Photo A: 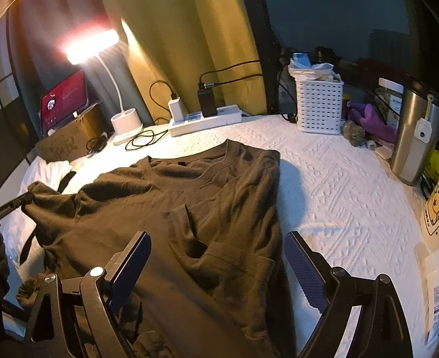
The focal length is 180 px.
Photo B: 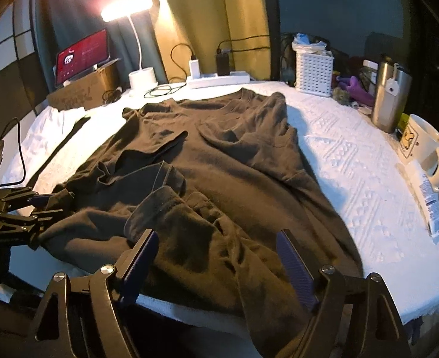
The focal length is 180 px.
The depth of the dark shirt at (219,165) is 0.226m.
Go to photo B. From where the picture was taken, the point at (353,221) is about 0.152m away.
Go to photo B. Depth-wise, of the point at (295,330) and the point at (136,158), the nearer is the point at (295,330).
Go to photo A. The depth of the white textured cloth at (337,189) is 0.221m.
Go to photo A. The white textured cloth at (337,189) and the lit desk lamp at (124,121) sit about 0.567m from each other.
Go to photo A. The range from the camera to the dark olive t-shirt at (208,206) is 0.243m.
